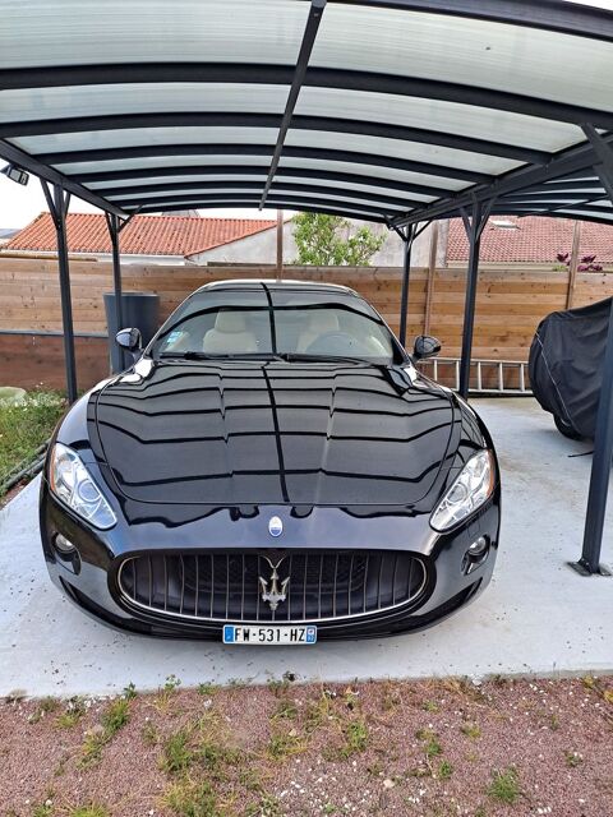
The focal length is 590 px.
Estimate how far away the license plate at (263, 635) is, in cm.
177.4
